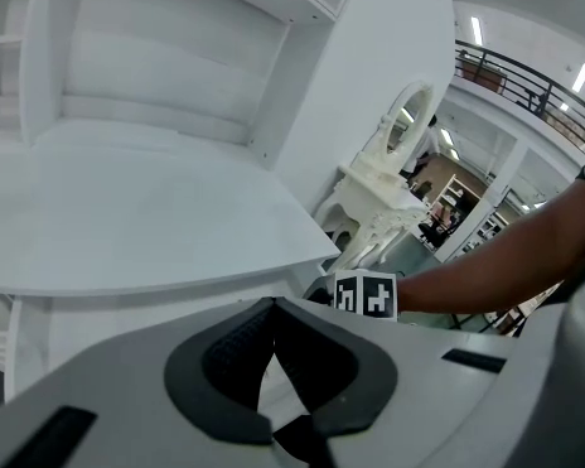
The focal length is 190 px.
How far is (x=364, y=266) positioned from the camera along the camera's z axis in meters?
1.914

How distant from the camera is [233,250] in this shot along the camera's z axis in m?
0.306

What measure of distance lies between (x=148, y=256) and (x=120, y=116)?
55.5 centimetres

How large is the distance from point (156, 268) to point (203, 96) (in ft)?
2.004

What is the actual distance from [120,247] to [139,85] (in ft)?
1.832

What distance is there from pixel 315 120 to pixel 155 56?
739 millimetres

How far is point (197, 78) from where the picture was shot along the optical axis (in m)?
0.455

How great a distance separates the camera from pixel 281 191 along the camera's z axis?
0.554m

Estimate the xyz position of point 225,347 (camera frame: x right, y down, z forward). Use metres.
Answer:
(-0.026, 0.047, 0.070)

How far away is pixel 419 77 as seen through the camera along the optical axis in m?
0.986

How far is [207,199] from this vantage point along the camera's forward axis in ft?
1.199

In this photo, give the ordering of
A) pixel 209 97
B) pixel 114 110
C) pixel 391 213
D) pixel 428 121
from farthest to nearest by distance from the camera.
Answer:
pixel 428 121
pixel 391 213
pixel 209 97
pixel 114 110

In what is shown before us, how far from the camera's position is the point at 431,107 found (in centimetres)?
126.1

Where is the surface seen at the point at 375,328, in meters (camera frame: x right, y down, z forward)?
(0.037, 0.043, 0.081)

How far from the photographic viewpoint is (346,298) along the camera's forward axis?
10.00 inches

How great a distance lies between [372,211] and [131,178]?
3.753 feet

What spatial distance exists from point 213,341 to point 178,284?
7.76 inches

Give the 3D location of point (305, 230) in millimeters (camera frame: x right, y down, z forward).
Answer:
(31, -8, 453)

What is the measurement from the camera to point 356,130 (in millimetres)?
1057

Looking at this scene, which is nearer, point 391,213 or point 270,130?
point 270,130

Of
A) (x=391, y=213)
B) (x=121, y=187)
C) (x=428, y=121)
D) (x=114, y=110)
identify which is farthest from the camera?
(x=428, y=121)

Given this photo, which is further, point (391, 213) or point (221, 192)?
point (391, 213)

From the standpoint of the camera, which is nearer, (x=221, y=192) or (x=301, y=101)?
(x=221, y=192)
